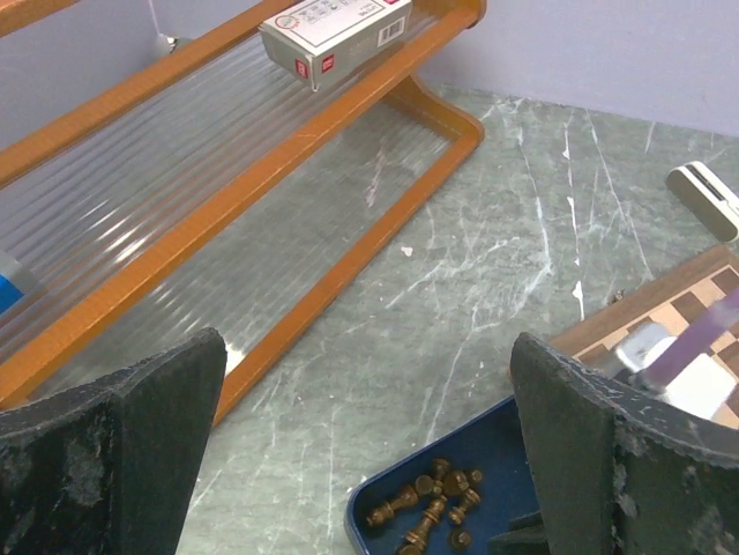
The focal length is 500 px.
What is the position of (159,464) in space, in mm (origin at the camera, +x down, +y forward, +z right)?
(41, 109, -45)

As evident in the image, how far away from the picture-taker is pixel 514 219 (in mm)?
538

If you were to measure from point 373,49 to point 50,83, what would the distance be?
37.0 centimetres

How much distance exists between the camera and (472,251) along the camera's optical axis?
0.51 m

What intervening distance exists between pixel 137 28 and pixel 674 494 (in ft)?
2.40

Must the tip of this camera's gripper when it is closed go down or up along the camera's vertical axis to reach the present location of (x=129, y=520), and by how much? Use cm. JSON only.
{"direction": "down", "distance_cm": 2.8}

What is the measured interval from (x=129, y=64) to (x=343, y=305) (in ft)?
1.44

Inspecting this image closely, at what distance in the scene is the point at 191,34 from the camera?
666mm

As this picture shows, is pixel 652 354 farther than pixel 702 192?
No

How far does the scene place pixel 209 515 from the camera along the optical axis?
0.37 meters

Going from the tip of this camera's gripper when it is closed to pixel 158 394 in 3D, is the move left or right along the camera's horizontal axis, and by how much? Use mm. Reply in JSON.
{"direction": "left", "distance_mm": 44}

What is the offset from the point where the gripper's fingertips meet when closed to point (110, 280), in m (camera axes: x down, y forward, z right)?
(-0.017, 0.141, -0.148)

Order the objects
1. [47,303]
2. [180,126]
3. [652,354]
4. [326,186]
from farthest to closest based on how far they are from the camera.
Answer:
[326,186] > [180,126] > [47,303] > [652,354]

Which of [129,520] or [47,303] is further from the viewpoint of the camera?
[47,303]

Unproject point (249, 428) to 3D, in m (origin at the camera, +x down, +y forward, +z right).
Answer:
(0.122, 0.405, -0.096)

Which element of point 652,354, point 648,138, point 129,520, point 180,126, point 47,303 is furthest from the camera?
point 648,138

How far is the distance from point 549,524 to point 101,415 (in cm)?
9.7

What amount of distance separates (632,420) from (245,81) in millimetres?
381

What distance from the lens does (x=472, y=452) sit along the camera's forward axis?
0.40m

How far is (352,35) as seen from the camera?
0.37 metres

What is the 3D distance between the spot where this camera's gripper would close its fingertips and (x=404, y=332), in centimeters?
31.4

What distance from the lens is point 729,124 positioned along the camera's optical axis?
635 mm

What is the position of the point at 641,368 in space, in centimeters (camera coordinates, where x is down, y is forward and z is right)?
(3.8, 20.1, 11.3)

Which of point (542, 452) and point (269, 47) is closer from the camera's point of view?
point (542, 452)

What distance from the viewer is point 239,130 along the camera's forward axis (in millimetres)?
366

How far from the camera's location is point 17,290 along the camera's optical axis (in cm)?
27.7

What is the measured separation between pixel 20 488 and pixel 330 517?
13.56 inches
